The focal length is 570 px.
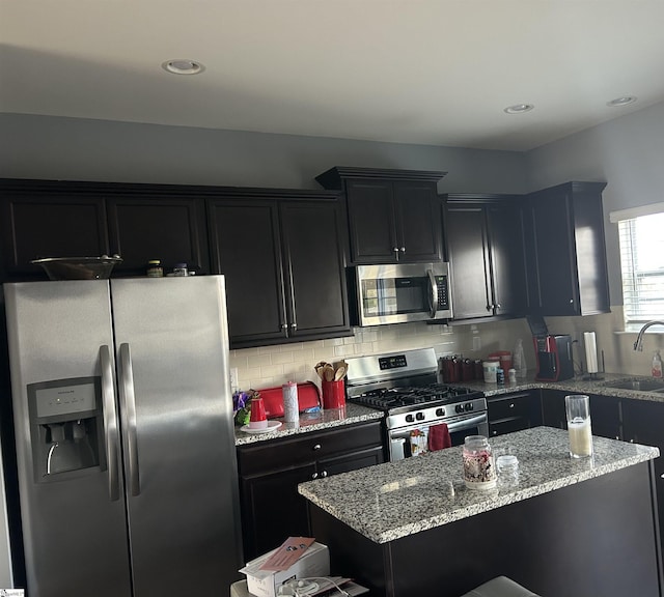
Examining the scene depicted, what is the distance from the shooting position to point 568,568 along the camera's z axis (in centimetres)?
204

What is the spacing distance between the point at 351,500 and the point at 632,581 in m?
1.21

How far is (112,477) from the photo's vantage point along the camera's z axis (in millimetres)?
2631

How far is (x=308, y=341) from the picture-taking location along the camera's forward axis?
12.3 feet

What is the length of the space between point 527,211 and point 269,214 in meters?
2.22

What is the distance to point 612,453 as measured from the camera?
2.18 m

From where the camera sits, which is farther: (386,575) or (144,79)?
(144,79)

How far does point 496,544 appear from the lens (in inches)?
73.9

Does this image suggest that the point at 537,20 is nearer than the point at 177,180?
Yes

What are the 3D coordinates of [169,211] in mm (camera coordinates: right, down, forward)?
(-931, -497, 3254)

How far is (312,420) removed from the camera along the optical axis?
3.48 m

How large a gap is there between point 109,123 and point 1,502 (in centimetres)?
217

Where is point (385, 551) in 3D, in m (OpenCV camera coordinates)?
(0.15, 0.73, 1.64)

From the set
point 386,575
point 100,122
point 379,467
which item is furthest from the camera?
point 100,122

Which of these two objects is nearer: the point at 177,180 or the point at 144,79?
the point at 144,79

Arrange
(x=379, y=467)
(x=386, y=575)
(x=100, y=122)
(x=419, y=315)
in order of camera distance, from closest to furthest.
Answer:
(x=386, y=575) < (x=379, y=467) < (x=100, y=122) < (x=419, y=315)

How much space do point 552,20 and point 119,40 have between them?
1912 mm

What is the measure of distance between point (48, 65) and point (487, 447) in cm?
254

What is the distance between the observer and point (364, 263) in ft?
12.7

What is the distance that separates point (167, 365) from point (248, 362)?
3.26 feet

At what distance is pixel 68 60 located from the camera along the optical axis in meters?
2.61

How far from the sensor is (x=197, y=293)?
2898 mm

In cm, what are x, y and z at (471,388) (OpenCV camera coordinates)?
(102, 66, 414)
